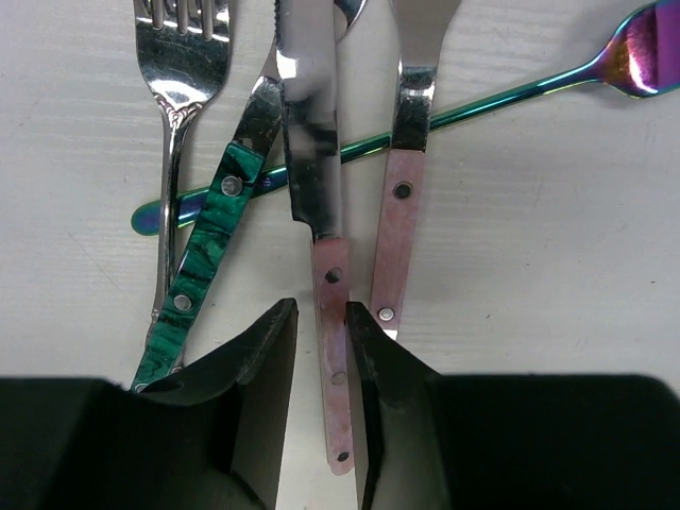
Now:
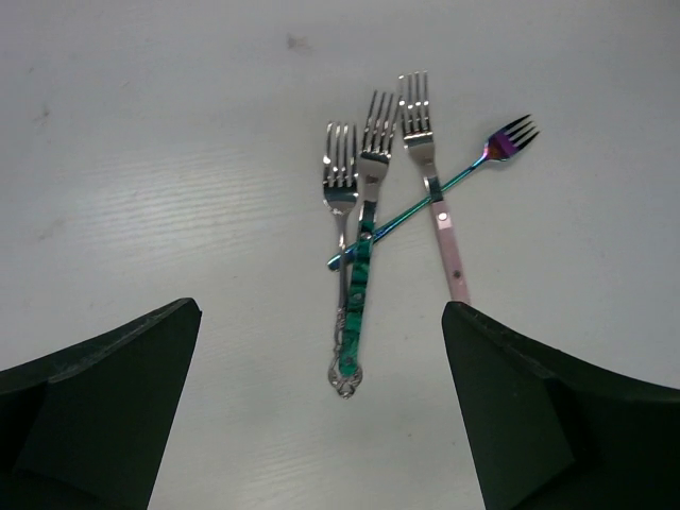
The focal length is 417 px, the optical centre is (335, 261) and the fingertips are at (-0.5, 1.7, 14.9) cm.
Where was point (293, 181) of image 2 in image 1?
out of view
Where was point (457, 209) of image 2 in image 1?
[460, 173]
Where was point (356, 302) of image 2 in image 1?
[179, 310]
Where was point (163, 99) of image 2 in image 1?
out of view
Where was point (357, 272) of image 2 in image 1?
[194, 256]
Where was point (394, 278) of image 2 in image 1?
[288, 273]
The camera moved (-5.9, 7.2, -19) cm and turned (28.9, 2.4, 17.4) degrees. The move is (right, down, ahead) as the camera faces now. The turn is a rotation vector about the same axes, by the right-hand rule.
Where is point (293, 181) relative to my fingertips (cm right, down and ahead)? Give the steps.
In image 1: out of view, so can't triangulate
Estimated depth ≈ 31.7 cm
Right of the camera = (x - centre x) · depth / focal length = (293 - 335) · 31.7 / 417 = -3.2 cm
Down from the camera = (y - centre y) · depth / focal length = (181 - 261) · 31.7 / 417 = -6.1 cm
Offset = (right, down, depth) - fingertips = (-3.2, -6.1, 31.7) - (-0.5, 1.7, 14.9) = (-2.7, -7.8, 16.8) cm
Would closing now pinch that exact spot? no
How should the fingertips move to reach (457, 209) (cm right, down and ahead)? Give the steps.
In image 1: (460, 173)
Lens distortion: small
Corrected for the turn = (460, 173) rotated by (-28.9, -2.4, -17.4) degrees = (442, 353)
Parallax in y = 353 - 209 = 144 px
Pixels from centre = 353 - 261 = 92 px
Depth = (focal length · move down - pixels from centre · move ahead) / parallax = (417 · 7.2 - 92 · (-19)) / 144 = (3002.4 - (-1748)) / 144 = 4750.4 / 144 = 33.0 cm
Right of the camera = (x - centre x) · depth / focal length = (457 - 335) · 33.0 / 417 = 9.7 cm
Down from the camera = (y - centre y) · depth / focal length = (209 - 261) · 33.0 / 417 = -4.1 cm
Offset = (right, down, depth) - fingertips = (9.7, -4.1, 33.0) - (-0.5, 1.7, 14.9) = (10.2, -5.8, 18.1) cm
Would closing now pinch that exact spot? no
